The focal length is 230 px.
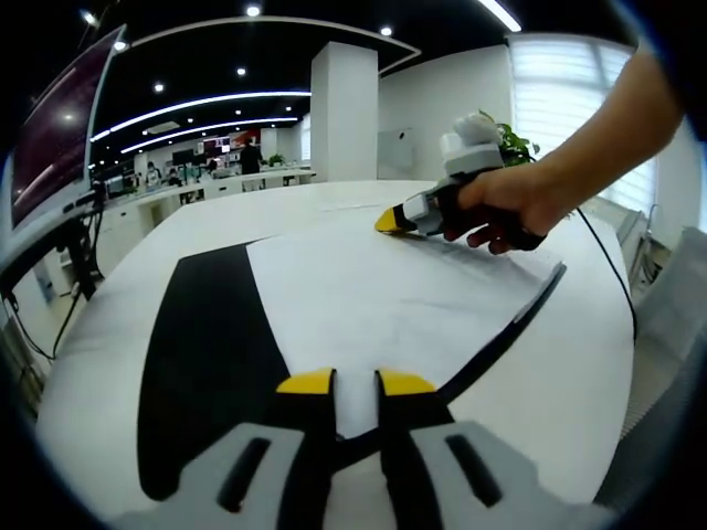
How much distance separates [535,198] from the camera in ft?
0.50

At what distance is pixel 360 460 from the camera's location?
2.94 inches

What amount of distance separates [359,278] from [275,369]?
0.381 feet

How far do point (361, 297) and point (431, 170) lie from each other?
10.651ft

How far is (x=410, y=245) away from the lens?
282mm

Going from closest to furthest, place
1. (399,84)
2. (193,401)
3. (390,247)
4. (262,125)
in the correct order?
(193,401)
(390,247)
(399,84)
(262,125)

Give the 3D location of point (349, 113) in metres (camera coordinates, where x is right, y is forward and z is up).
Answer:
(-0.081, 2.476, 1.896)

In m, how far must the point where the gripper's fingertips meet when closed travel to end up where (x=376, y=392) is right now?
0.01

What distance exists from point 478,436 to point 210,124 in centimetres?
733.5

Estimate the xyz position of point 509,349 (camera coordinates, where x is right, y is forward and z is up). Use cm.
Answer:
(10.9, 13.1, -6.1)

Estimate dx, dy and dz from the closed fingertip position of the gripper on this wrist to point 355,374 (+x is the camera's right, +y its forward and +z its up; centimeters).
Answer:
(-0.4, 0.4, -0.3)

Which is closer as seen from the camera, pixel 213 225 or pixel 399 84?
pixel 213 225

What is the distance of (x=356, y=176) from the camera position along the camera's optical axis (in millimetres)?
2896

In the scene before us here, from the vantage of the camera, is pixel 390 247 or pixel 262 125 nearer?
pixel 390 247

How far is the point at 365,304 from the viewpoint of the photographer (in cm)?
18.0

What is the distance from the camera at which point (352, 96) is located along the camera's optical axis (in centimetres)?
238.9

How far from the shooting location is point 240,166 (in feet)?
12.33

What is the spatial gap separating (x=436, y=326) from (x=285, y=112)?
7.26 m

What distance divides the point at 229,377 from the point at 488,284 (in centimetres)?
22.2

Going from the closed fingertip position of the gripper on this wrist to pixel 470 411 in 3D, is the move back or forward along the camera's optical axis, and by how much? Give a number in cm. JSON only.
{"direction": "back", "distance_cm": 2.1}

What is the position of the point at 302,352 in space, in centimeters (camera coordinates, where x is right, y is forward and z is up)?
(-3.4, 13.5, -5.5)

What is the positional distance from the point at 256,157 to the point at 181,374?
4635 mm

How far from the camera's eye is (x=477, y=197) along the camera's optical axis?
195 mm

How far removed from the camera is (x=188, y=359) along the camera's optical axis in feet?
0.39

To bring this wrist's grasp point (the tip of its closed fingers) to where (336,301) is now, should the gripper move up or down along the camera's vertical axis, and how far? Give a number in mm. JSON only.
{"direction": "up", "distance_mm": 28}

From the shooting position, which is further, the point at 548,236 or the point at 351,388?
the point at 548,236

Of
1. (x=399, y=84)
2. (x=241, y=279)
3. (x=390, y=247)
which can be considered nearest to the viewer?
(x=241, y=279)
